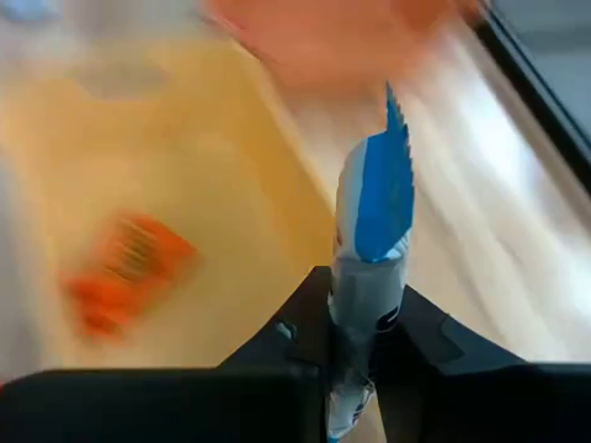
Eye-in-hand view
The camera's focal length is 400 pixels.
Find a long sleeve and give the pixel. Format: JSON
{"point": null}
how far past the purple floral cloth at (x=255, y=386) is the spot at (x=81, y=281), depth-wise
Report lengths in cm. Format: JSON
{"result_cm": null}
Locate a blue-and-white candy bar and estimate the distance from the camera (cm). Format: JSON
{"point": [373, 211], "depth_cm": 6.8}
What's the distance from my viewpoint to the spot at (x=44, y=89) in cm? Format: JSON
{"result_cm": 22.6}
